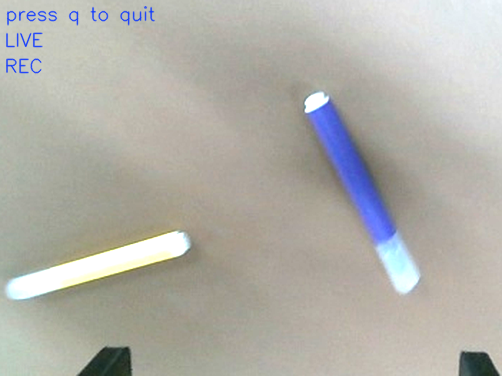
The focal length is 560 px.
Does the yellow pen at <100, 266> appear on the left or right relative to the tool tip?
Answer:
left
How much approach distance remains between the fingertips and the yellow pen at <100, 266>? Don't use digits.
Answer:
twenty centimetres
